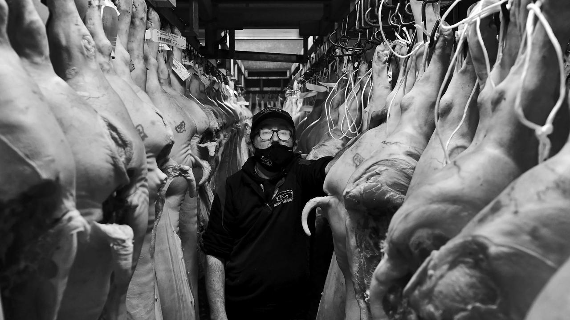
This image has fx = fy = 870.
### Which object lies further away from the lens, the hanging meat carcass at x=344, y=117 or the white string at x=443, y=87?
the hanging meat carcass

### From where this photo was taken, how far away is the black baseball cap? Give it in m.
4.14 meters

### What is the maximum extent of the jacket sleeve at x=219, y=226? Give it in m.
0.33 meters

### Does the jacket sleeve at x=219, y=226 or the pork carcass at x=450, y=123 sit farther from the camera?
the jacket sleeve

